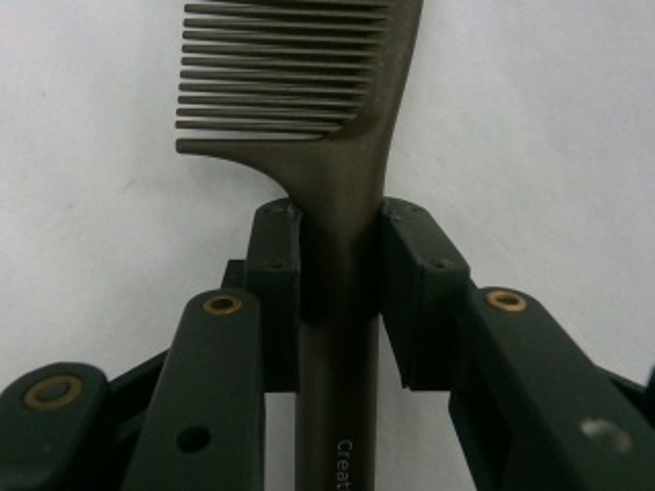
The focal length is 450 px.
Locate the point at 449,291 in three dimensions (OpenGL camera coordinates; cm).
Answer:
(2.1, -0.8, -7.7)

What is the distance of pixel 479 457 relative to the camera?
0.230ft

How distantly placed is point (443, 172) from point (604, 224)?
0.042 metres

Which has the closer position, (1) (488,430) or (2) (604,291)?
(1) (488,430)

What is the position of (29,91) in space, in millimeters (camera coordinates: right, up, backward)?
(-72, 38, -104)

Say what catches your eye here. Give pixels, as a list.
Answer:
- comb (314,82)

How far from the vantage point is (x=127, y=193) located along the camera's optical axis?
10.8cm

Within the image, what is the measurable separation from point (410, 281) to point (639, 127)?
0.076m

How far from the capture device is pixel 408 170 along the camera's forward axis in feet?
0.362

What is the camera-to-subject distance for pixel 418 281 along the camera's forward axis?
7.6 cm

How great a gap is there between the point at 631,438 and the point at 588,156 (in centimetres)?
8.1

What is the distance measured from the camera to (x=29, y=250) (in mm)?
109

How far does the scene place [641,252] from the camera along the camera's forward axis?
114 millimetres

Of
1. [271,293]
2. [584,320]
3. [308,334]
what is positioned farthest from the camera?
[584,320]

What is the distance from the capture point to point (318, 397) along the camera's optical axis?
0.096 meters

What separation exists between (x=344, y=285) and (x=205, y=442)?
0.049 m

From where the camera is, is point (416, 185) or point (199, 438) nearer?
point (199, 438)

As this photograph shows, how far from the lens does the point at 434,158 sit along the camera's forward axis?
11.0 centimetres
